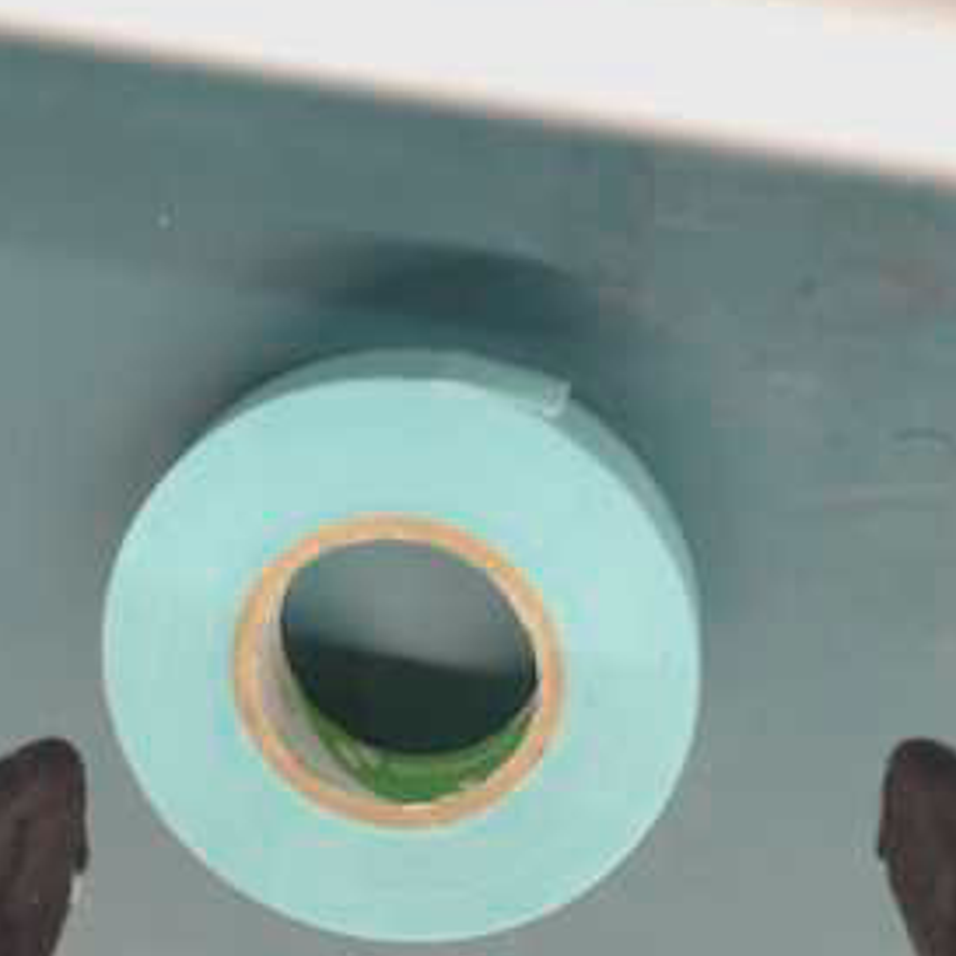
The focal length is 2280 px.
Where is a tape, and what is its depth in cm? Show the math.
Pixel: (456, 453)
Edge pixels: (106, 646), (698, 646)
Apparent size = 698 - 106 = 592 px
Physical size: about 5.2 cm
Depth = focal length * physical size / apparent size = 2280 * 5.2 / 592 = 20.0 cm
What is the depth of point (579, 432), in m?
0.19
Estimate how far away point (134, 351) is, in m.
0.20
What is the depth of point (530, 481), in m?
0.19
